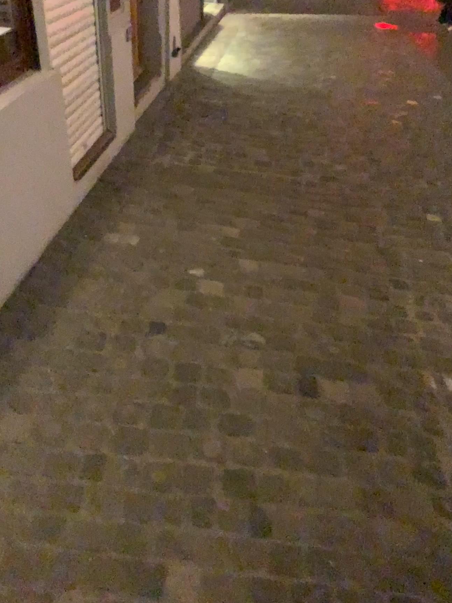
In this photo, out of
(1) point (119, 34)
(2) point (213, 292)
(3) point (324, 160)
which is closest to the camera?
(2) point (213, 292)

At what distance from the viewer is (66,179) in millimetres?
2595

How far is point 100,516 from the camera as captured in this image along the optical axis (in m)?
1.41

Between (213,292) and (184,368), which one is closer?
(184,368)

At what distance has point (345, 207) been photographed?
310 centimetres

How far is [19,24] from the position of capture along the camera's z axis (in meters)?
2.21

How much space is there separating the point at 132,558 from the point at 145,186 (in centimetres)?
215

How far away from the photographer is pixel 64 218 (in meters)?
2.60

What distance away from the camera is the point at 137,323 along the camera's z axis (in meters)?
2.05

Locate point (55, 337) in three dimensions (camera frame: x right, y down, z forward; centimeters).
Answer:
(-60, 12, 195)

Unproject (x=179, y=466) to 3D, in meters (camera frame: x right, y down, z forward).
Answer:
(-0.13, 0.46, 1.55)

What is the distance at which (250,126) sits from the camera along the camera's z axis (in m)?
4.10

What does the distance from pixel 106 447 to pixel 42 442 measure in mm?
178

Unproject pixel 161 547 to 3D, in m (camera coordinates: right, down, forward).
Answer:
(-0.16, 0.59, 1.35)

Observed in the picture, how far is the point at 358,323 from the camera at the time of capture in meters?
2.19

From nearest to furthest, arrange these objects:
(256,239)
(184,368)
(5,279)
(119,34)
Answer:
(184,368), (5,279), (256,239), (119,34)

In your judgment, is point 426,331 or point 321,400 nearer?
point 321,400

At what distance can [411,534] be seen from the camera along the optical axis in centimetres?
145

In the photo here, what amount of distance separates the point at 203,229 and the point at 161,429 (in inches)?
51.5

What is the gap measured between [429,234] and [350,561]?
1.98 metres

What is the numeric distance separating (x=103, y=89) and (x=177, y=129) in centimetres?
85

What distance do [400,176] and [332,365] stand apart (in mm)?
2062

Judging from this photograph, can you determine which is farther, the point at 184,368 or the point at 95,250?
the point at 95,250
